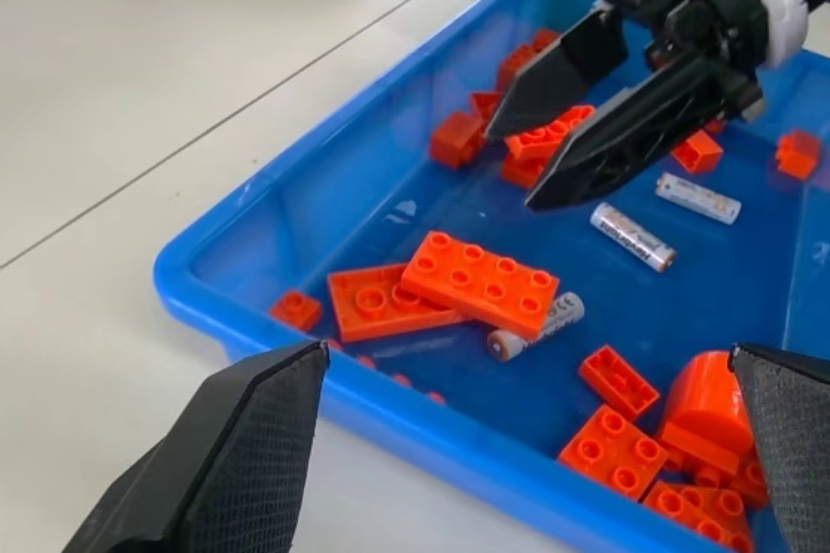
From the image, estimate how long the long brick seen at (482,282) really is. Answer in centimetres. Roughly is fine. Roughly 6 centimetres at its longest.
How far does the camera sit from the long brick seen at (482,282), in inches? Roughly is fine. Around 9 inches.
